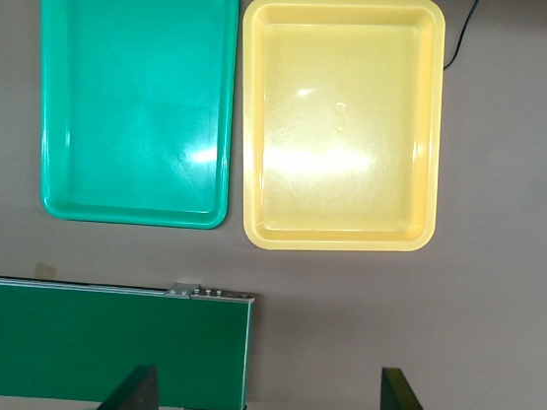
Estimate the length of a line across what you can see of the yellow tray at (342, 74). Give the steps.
Actual size ≈ 26.1 cm
Edge pixels: (244, 125), (439, 125)
Apparent size = 439 - 244 = 195 px
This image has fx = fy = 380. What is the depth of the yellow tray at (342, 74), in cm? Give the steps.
Distance from the camera = focal length · actual size / apparent size = 380 · 26.1 / 195 = 50.9 cm
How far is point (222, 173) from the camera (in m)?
0.526
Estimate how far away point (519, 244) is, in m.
0.561
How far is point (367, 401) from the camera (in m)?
0.581
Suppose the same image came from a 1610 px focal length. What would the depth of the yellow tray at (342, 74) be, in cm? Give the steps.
Distance from the camera = focal length · actual size / apparent size = 1610 · 26.1 / 195 = 215.5 cm
